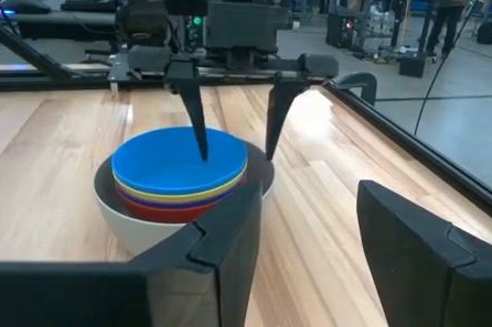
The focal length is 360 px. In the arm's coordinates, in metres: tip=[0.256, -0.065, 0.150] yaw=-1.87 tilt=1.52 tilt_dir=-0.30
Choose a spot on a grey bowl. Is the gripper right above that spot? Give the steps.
Grey bowl: pixel (127, 219)
Spot straight below the gripper: below the image
Gap right in the image ~ -0.117 m
Gap up in the image ~ 0.120 m
Image right, in the arm's axes = (cos(yaw), sin(yaw)) = (cos(-1.87), sin(-1.87)) = (-0.295, -0.956)
Image up, in the arm's axes = (-sin(yaw), cos(yaw)) = (0.956, -0.295)
Move = gap right * image right + gap up * image up = -0.117 * (-0.295, -0.956) + 0.120 * (0.956, -0.295) = (0.149, 0.076) m
Target = tip + move = (0.256, -0.065) + (0.149, 0.076) = (0.405, 0.011) m
Length of the move = sqrt(0.149**2 + 0.076**2) = 0.167 m
Lined up (within 0.02 m)? 0.167 >= 0.02, so no
